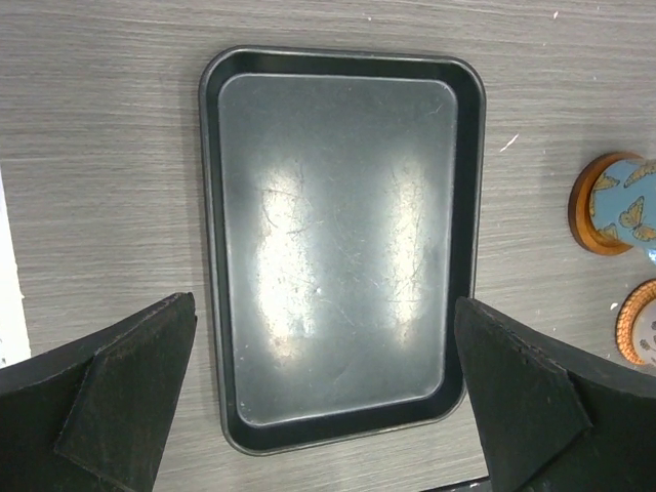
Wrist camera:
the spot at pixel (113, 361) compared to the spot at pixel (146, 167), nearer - The spot at pixel (113, 361)
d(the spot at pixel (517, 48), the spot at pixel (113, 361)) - 43.6 cm
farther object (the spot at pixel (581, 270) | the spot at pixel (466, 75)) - The spot at pixel (581, 270)
